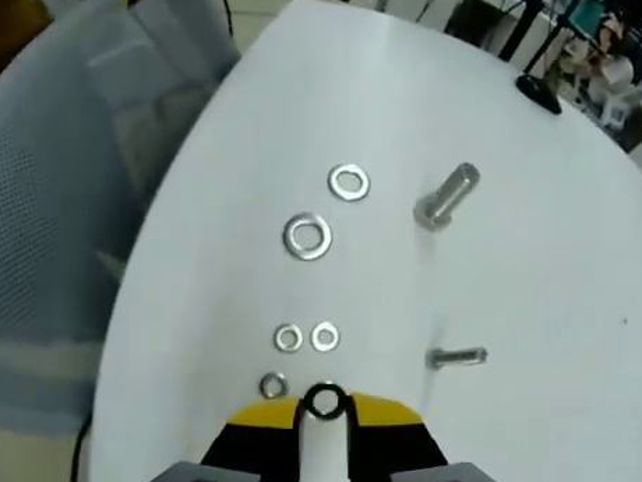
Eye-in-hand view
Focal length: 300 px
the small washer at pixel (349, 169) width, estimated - 3.4 centimetres
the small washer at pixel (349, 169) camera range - 24.0 centimetres
